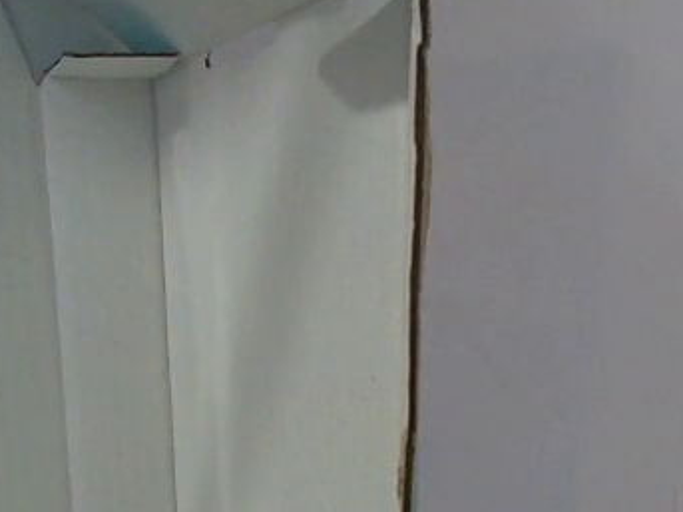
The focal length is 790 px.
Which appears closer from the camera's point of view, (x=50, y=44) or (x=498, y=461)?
(x=50, y=44)

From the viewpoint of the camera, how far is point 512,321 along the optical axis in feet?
1.013

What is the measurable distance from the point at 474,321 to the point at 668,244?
0.142 m

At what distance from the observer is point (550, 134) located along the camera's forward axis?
31.2cm

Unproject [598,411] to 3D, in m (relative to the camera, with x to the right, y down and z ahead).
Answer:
(0.120, 0.072, 0.354)

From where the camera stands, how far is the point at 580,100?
0.323 m

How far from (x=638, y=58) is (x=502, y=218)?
0.113m

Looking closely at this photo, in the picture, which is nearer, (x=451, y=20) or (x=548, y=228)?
(x=451, y=20)

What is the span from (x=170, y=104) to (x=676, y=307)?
290 millimetres

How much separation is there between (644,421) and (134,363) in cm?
27.4

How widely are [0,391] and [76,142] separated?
63 millimetres

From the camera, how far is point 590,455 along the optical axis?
0.354m

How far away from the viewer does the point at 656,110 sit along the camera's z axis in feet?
1.179

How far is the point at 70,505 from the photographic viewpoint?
0.667ft

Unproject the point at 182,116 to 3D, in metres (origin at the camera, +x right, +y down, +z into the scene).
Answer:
(-0.040, -0.035, 0.202)

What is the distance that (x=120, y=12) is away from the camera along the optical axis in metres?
0.185

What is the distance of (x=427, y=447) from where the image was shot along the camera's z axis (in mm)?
285

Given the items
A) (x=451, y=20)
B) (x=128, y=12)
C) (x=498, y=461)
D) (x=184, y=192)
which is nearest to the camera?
(x=128, y=12)

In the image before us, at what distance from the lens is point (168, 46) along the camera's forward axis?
0.637 feet

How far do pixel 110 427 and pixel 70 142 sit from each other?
74 mm

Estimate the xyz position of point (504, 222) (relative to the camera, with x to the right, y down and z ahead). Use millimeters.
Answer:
(63, -13, 300)

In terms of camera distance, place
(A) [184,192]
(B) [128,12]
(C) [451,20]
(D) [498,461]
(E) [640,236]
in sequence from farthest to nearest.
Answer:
(E) [640,236] → (D) [498,461] → (C) [451,20] → (A) [184,192] → (B) [128,12]
